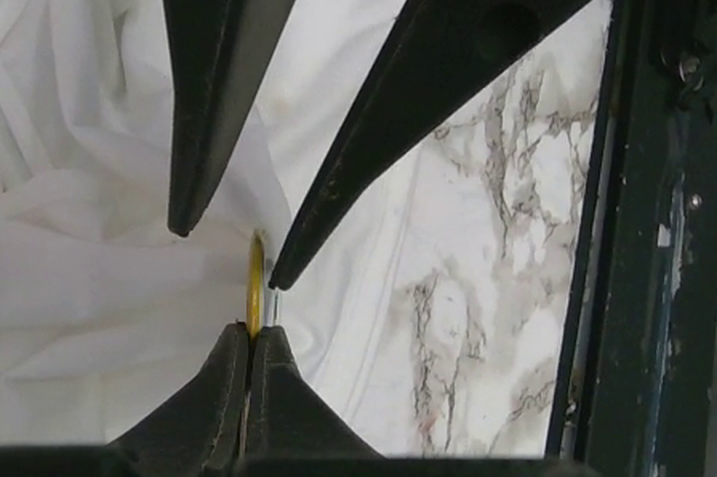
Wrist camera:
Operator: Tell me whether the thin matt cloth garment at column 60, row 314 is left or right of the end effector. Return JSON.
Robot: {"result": "left"}
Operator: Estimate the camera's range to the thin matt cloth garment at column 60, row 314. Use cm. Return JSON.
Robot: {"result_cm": 19.1}
